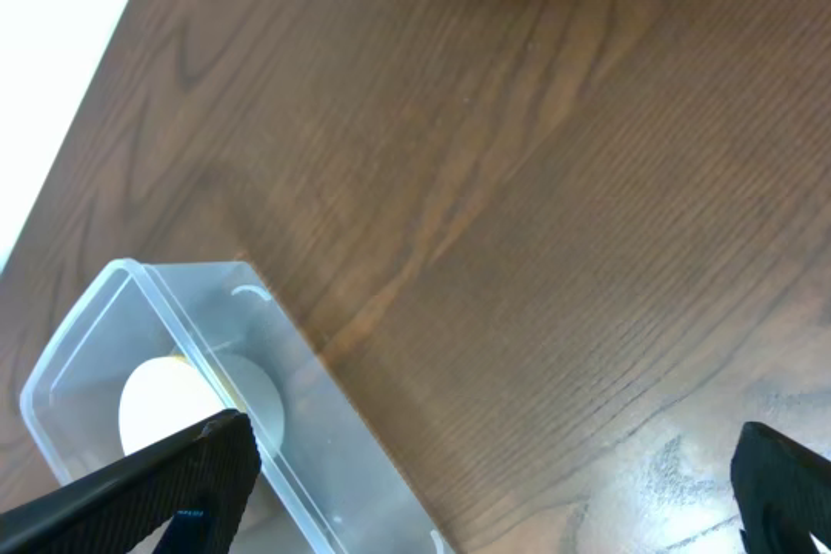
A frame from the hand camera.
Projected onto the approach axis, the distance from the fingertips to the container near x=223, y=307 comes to 286 millimeters.
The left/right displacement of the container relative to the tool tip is 218 millimeters to the left.
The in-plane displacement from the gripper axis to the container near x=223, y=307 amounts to 218 millimeters to the left and 122 millimeters down.
